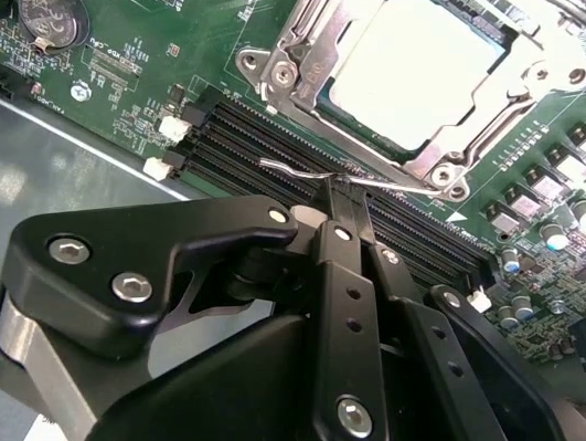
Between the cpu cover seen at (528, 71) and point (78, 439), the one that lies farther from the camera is the cpu cover seen at (528, 71).
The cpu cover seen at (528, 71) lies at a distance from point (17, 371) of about 6.1 inches.
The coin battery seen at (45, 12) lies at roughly 5.9 inches from the camera.
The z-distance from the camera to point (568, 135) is 6.0 inches.
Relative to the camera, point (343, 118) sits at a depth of 6.2 inches.
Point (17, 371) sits 3.1 inches from the camera.
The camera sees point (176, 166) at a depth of 6.5 inches.
